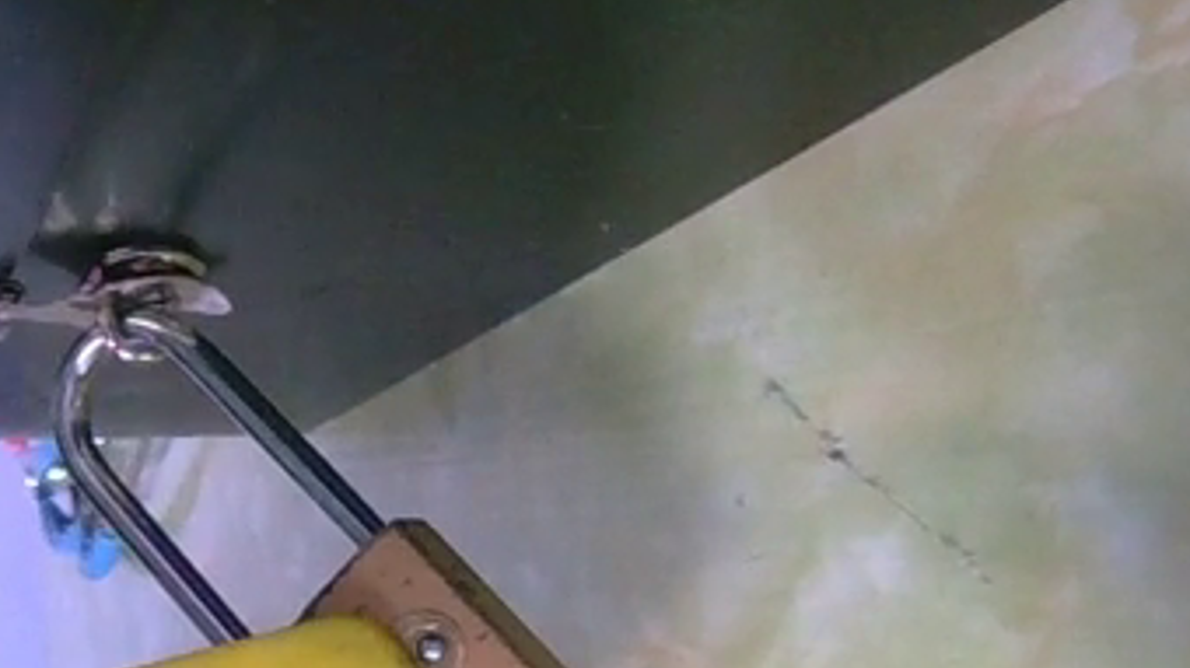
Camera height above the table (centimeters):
9
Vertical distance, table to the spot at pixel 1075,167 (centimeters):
0
